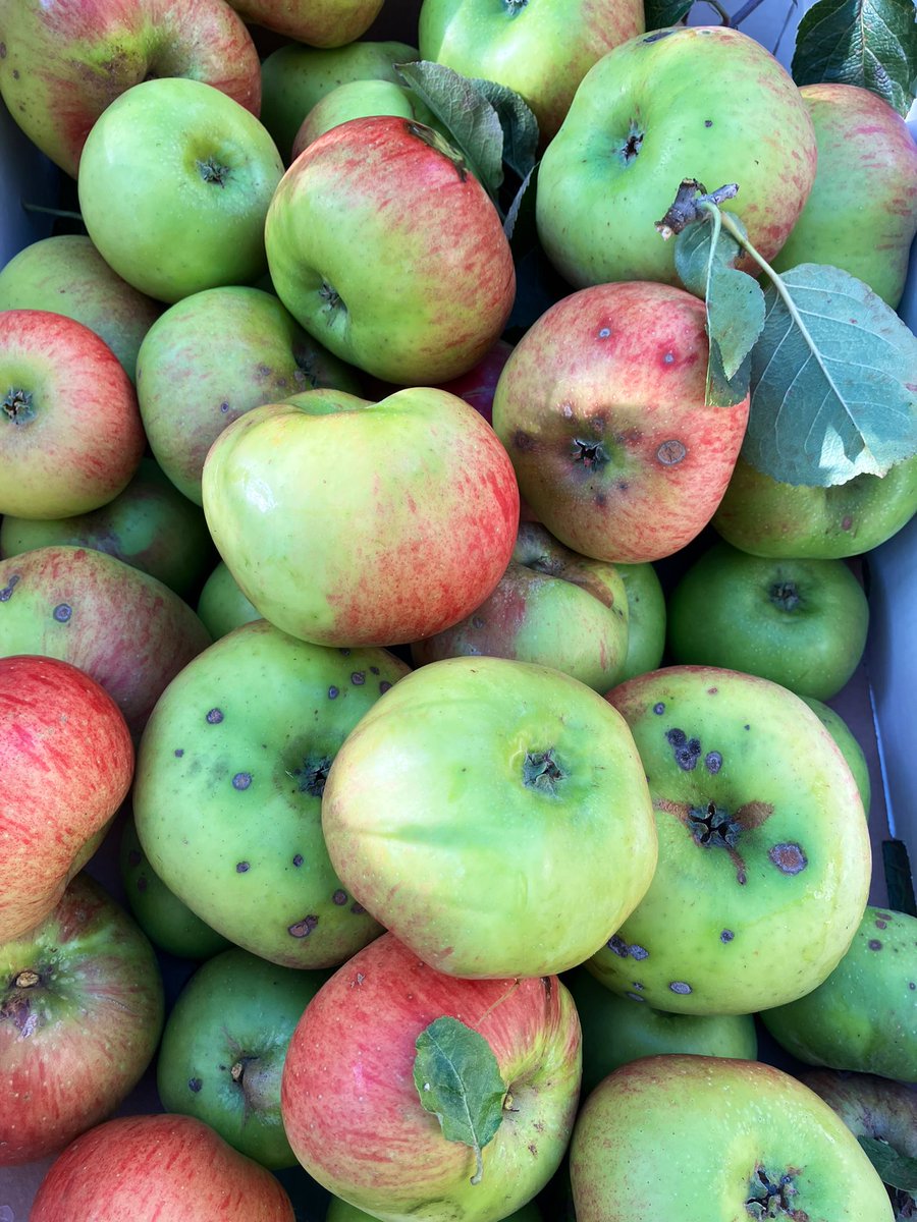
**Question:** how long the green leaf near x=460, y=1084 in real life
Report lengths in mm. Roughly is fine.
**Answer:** 38

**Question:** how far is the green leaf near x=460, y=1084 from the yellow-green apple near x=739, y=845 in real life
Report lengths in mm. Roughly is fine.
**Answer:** 98

